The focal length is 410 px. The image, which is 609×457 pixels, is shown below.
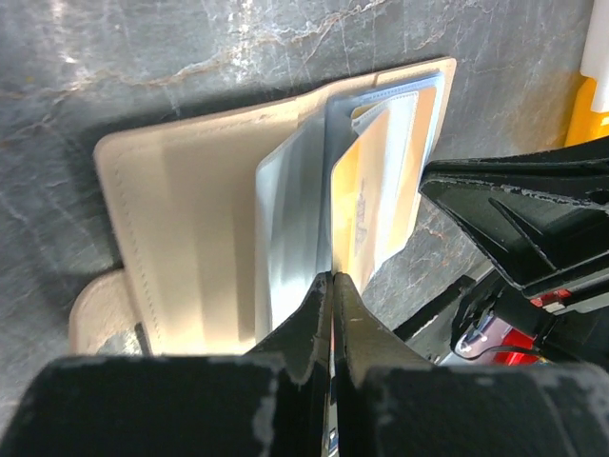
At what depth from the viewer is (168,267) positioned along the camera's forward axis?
130 mm

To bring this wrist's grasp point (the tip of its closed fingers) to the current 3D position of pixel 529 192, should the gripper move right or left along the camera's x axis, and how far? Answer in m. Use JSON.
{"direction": "right", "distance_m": 0.091}

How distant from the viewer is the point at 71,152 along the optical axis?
99 mm

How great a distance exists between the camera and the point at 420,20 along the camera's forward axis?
160 mm

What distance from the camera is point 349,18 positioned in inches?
5.33

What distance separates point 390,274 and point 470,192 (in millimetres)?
83

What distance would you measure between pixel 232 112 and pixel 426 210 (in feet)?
0.54

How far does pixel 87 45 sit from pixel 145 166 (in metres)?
0.03

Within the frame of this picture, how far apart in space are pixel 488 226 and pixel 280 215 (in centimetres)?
11.7

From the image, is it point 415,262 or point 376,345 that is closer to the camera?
point 376,345

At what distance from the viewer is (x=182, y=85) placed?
0.11 m

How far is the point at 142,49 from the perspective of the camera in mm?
98

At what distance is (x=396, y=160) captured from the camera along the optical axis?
0.604ft

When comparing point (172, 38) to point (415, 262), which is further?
point (415, 262)

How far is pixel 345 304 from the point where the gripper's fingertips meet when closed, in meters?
0.04

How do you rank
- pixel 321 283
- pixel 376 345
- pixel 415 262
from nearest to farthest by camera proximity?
pixel 376 345, pixel 321 283, pixel 415 262

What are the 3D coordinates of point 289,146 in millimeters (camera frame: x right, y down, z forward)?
(-5, -27, 138)

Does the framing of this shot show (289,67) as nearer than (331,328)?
No

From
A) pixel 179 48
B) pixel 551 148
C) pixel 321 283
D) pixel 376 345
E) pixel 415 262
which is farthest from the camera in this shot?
pixel 551 148

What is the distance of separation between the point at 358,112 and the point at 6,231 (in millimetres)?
115

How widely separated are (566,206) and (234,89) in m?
0.15

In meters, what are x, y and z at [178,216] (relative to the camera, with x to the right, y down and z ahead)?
(-0.036, -0.003, 0.124)

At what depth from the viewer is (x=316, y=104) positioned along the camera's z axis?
0.14 m

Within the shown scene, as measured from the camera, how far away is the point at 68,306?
11.7 centimetres

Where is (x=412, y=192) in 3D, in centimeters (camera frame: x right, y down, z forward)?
(5.7, -1.9, 21.1)

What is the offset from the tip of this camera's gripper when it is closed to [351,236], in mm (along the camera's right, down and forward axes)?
(9, -16, 17)

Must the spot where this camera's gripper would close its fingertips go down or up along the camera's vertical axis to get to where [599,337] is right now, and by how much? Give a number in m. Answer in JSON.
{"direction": "down", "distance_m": 0.090}
